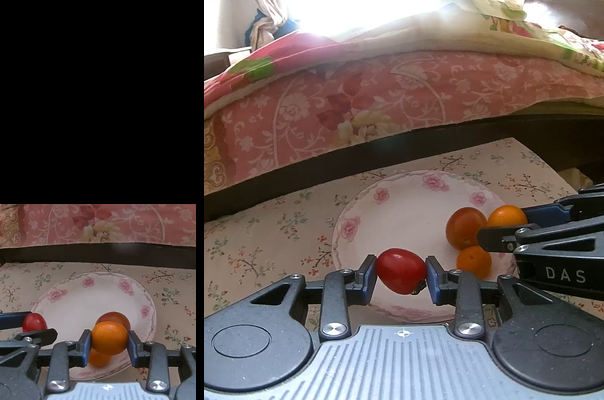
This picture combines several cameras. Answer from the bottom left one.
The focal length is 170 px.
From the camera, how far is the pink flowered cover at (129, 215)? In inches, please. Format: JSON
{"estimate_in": 10.7}
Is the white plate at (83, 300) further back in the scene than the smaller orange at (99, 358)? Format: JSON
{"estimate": true}
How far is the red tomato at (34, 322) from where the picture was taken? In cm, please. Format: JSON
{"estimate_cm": 17.7}
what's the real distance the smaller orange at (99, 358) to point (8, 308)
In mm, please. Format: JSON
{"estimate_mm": 226}
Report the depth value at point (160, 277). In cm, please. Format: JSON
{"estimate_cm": 29.6}
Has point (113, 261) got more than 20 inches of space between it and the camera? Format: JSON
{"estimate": false}
